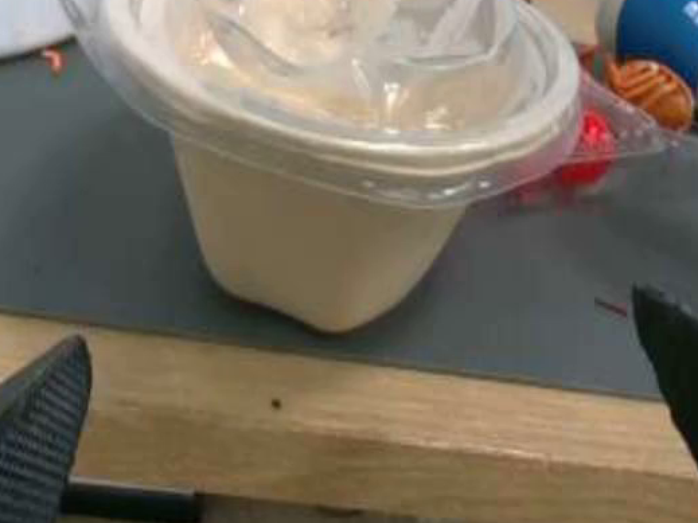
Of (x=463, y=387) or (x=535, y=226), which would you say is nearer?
(x=463, y=387)

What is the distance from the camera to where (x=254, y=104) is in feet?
0.43

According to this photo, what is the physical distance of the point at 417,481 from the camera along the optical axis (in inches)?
7.04

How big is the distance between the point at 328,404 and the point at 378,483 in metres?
0.02

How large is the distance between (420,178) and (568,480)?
0.286ft

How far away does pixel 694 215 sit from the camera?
0.33m

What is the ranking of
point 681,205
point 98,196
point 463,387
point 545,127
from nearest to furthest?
point 545,127 < point 463,387 < point 98,196 < point 681,205

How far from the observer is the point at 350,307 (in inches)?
7.32

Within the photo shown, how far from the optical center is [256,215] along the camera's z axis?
166mm

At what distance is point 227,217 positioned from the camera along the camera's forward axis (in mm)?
173

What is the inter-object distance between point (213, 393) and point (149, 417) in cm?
1.7

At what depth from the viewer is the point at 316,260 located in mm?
172

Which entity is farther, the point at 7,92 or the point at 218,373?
the point at 7,92

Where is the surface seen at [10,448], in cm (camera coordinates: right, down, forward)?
(-4.7, 1.9, 8.7)

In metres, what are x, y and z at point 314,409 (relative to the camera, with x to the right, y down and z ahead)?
(-0.010, 0.030, 0.175)

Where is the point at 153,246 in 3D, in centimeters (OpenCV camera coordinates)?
(-6.5, -0.4, 21.4)

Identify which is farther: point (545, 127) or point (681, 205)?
point (681, 205)

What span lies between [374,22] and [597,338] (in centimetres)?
12.9

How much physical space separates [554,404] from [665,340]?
0.09 m

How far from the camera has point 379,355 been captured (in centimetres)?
19.6

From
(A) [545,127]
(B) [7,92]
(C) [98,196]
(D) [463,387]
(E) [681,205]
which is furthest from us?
(E) [681,205]

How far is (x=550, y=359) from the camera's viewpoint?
212 mm

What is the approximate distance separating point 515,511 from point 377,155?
0.314 feet
